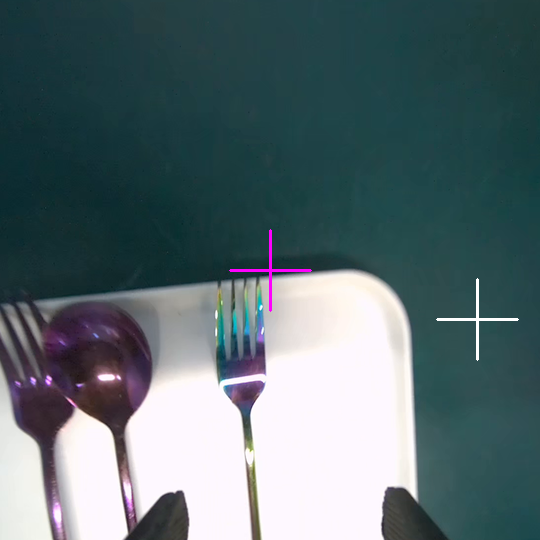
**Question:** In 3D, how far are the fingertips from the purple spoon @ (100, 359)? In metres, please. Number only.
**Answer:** 0.089

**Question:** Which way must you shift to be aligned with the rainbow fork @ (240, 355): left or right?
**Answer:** left

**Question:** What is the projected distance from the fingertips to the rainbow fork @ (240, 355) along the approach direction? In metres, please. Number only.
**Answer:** 0.067

